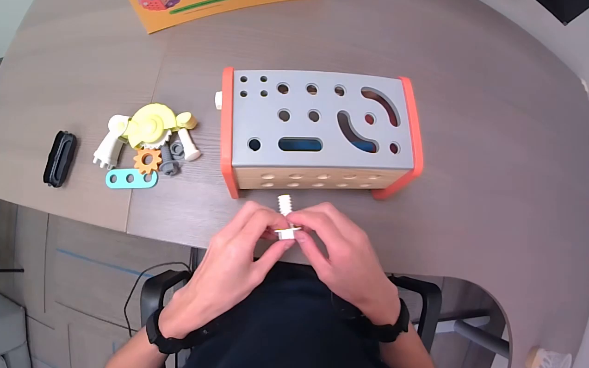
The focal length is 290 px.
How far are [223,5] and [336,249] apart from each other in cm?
50.5

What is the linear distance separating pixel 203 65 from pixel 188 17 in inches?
5.07

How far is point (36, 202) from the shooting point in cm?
41.3

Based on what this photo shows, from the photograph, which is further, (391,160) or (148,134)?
(148,134)

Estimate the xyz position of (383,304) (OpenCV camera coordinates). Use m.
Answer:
(0.116, 0.146, 0.321)

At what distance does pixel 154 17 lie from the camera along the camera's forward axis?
478 millimetres

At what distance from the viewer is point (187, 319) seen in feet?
0.933

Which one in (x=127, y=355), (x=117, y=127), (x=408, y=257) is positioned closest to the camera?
(x=127, y=355)

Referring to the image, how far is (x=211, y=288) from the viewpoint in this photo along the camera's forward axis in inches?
11.33

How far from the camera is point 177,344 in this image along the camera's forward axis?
0.295 m

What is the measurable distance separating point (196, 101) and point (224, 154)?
23.0cm

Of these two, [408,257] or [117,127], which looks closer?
[117,127]

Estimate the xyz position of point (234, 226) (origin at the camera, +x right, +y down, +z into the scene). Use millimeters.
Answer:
(-66, 47, 305)

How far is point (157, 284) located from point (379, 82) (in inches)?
19.17

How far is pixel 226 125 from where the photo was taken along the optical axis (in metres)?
0.313

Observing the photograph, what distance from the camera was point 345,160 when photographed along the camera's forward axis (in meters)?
0.332

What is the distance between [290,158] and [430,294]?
407 millimetres

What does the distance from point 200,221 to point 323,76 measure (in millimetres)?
298

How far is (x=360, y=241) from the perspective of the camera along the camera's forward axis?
31.6 centimetres

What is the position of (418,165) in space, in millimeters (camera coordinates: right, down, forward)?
(160, -24, 340)

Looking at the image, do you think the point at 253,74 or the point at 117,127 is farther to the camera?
the point at 117,127

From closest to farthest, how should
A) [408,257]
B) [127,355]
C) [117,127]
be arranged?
[127,355]
[117,127]
[408,257]

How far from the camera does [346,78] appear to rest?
0.344 metres
